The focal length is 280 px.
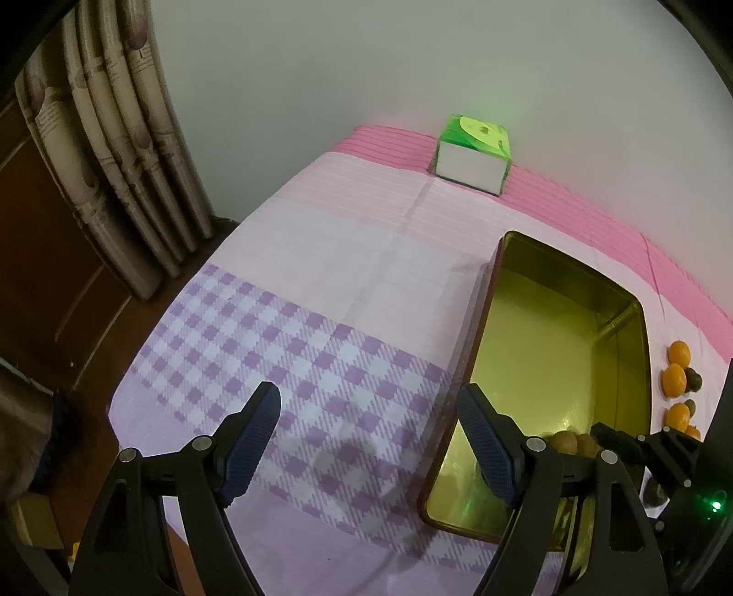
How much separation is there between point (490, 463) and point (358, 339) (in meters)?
0.15

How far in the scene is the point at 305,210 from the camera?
29.7 cm

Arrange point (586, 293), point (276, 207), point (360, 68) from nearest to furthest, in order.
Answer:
point (586, 293), point (276, 207), point (360, 68)

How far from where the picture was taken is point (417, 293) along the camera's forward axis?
0.24m

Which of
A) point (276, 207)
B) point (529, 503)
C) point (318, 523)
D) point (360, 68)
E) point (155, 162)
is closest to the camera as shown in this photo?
point (529, 503)

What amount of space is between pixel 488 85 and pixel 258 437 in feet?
1.61

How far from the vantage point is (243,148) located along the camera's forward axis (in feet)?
2.01

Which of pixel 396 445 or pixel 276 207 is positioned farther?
pixel 276 207

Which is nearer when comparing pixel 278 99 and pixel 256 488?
pixel 256 488

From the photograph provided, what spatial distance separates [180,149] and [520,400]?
1053 mm

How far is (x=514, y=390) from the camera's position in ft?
0.63

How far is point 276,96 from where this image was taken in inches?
17.74

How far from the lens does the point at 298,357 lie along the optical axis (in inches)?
8.13

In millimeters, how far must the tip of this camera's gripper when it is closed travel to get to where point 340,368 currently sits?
74

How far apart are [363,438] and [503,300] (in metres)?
0.17

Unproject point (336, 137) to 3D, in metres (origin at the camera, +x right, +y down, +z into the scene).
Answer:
(-0.062, -0.350, 0.497)

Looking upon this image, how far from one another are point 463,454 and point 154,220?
1003mm

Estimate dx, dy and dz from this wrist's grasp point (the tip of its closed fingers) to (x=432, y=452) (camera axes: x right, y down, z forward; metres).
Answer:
(0.045, 0.062, 0.041)

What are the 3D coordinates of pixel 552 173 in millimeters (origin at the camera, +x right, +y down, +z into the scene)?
(311, -228, 357)

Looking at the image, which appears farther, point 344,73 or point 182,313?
point 344,73

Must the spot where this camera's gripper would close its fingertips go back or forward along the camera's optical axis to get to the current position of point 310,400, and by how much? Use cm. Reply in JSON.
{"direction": "forward", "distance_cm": 5.9}

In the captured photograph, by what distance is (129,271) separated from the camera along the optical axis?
26.53 inches

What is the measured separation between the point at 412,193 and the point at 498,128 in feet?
0.65

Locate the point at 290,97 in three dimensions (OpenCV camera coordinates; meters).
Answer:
(-0.157, -0.436, 0.445)

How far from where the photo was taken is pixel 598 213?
1.089 ft

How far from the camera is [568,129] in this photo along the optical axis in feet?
0.93

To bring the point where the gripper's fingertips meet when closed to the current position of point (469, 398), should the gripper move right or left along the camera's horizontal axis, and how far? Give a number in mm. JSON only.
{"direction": "right", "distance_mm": 40}
